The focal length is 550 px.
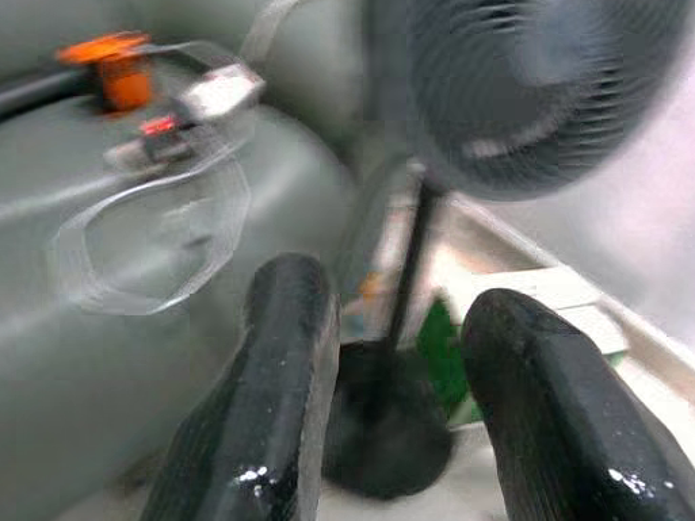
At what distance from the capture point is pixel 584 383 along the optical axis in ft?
0.21

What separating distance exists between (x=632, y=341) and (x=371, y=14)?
95.6 cm

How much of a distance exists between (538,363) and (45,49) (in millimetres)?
978

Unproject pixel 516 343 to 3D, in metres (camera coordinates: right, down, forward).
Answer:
(0.024, 0.011, 0.075)

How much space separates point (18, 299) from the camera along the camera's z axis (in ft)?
1.66

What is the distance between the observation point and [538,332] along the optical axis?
7.3 cm

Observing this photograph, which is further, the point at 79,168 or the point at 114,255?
the point at 79,168

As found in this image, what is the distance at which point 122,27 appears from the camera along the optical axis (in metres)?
0.91

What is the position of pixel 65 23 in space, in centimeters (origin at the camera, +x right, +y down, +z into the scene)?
(-42.9, -36.2, 86.1)

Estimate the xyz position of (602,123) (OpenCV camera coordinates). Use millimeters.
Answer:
(202, -108, 430)

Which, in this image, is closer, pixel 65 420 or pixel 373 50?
pixel 373 50

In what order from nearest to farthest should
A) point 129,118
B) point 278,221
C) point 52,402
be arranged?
point 52,402, point 278,221, point 129,118

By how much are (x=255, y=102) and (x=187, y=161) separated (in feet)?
0.44

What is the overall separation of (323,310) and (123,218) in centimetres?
56.0

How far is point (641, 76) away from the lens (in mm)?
417

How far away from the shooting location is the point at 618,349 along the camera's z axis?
0.87 metres

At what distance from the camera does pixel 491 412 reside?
8.7 cm

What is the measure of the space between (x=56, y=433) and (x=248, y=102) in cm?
44.7

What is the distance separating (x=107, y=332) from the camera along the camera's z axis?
0.53m

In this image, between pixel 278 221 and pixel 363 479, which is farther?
pixel 363 479

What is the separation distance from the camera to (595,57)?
0.39m

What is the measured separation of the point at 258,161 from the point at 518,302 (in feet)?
1.98

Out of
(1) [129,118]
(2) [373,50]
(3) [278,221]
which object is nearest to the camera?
(2) [373,50]
